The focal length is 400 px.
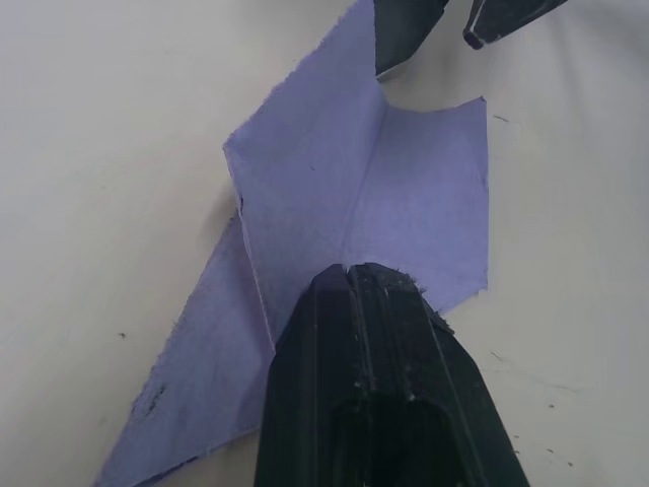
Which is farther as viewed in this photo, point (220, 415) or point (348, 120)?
point (348, 120)

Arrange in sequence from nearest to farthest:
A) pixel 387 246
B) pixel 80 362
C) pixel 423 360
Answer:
pixel 423 360
pixel 80 362
pixel 387 246

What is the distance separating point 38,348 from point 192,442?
4.2 cm

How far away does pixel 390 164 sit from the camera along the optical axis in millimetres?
120

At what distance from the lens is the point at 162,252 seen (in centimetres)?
9.9

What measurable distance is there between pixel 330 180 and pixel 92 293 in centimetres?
6.5

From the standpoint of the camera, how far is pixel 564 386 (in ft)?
0.323

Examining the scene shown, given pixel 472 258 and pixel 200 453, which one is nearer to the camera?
pixel 200 453

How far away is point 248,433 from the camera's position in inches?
2.97

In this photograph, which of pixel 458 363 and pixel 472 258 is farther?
pixel 472 258

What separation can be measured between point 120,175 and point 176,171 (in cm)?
1.7

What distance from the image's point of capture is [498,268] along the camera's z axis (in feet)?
0.370

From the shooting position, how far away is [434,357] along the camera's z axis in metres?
0.062

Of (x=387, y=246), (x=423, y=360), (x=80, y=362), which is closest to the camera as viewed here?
(x=423, y=360)

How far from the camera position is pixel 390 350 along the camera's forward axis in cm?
6.1

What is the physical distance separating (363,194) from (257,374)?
5.7 centimetres

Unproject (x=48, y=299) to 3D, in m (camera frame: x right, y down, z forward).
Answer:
(-0.064, 0.013, 0.092)

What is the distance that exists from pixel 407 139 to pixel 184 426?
0.328ft

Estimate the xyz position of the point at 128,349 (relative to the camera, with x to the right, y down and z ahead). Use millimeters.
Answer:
(-42, 23, 84)

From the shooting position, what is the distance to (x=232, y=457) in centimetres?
7.3

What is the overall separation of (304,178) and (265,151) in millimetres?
12

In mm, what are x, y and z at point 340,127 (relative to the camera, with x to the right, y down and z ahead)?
(4, -33, 114)

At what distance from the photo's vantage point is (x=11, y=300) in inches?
3.58
